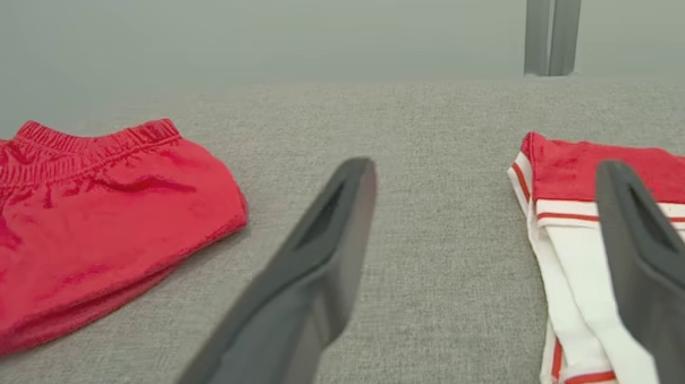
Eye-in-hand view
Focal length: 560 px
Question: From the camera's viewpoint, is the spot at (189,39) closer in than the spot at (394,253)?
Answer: No

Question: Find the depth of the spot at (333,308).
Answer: 0.085 metres

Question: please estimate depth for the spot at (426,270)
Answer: 0.288 metres

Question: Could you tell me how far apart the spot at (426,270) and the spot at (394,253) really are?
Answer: 0.022 metres

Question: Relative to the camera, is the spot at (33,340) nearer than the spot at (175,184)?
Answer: Yes

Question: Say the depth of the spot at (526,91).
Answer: 0.444 metres

